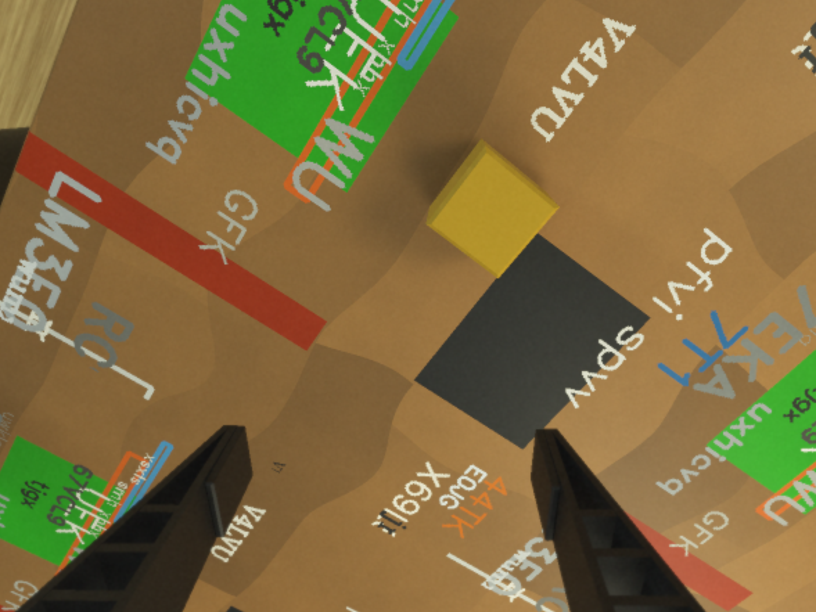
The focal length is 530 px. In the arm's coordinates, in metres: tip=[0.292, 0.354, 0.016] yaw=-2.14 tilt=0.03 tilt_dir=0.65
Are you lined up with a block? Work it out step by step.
Block: at (491, 209)
Going straight down, the gripper lands at: (419, 291)
Gap right in the picture ~ 0.028 m
Gap up in the picture ~ 0.044 m
Picture right, in the arm's axes = (cos(yaw), sin(yaw)) = (cos(-2.14), sin(-2.14)) = (-0.539, -0.842)
Picture up, in the arm's axes = (-sin(yaw), cos(yaw)) = (0.842, -0.539)
Move = gap right * picture right + gap up * picture up = 0.028 * (-0.539, -0.842) + 0.044 * (0.842, -0.539) = (0.022, -0.047) m
Target = tip + move = (0.292, 0.354) + (0.022, -0.047) = (0.314, 0.307) m
Length of the move = sqrt(0.022**2 + (-0.047)**2) = 0.052 m
Lined up (within 0.02 m)? 0.052 >= 0.02, so no
